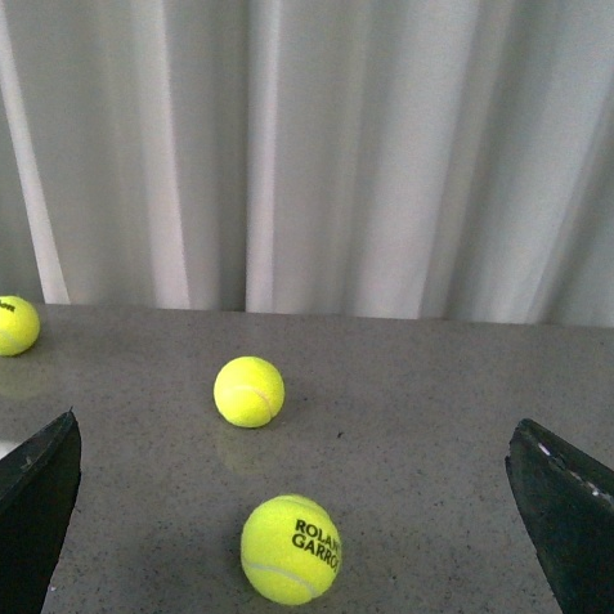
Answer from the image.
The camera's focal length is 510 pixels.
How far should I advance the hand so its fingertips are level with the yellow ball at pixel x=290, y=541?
about 132 mm
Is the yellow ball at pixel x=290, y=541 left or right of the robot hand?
right
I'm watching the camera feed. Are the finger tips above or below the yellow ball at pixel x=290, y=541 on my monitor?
above
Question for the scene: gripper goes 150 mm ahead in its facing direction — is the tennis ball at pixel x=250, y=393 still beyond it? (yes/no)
yes
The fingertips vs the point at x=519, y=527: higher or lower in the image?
higher
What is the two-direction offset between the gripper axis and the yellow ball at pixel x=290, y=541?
right 21 mm, down 215 mm
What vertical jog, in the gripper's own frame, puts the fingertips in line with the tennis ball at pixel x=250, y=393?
down 225 mm
